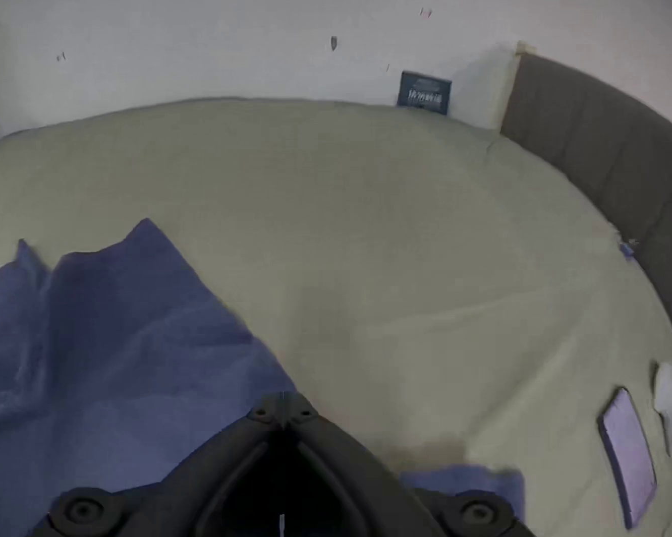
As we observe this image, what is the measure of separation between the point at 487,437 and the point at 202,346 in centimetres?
21.7

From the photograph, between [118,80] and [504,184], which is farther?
[118,80]

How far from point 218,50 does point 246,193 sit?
0.684m

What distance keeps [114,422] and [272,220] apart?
243 mm

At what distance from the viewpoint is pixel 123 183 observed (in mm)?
328

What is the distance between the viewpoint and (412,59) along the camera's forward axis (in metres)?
0.725

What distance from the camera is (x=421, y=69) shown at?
0.748 meters

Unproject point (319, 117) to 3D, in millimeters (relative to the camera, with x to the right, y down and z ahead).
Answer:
(-28, -352, 611)

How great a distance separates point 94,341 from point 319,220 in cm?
24.9

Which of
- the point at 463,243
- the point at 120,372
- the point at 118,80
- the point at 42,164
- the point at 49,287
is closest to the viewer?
the point at 120,372

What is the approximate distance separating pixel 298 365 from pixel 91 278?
0.198 meters

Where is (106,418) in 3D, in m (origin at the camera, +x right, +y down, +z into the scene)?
(-0.147, 0.102, 0.130)

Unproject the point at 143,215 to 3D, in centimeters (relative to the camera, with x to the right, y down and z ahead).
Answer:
(-22.5, -6.4, 28.2)

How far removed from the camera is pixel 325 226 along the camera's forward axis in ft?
1.003

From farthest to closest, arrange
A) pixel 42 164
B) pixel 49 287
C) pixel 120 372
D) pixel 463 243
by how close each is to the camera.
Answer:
1. pixel 42 164
2. pixel 463 243
3. pixel 49 287
4. pixel 120 372

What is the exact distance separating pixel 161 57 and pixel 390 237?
0.914 meters

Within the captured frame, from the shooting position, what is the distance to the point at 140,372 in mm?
156

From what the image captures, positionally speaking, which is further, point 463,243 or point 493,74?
point 493,74

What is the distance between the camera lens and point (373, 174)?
1.341 ft

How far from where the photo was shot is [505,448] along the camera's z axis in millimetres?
166

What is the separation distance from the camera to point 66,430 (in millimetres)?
114

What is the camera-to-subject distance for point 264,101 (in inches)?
28.23

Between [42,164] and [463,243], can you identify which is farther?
[42,164]
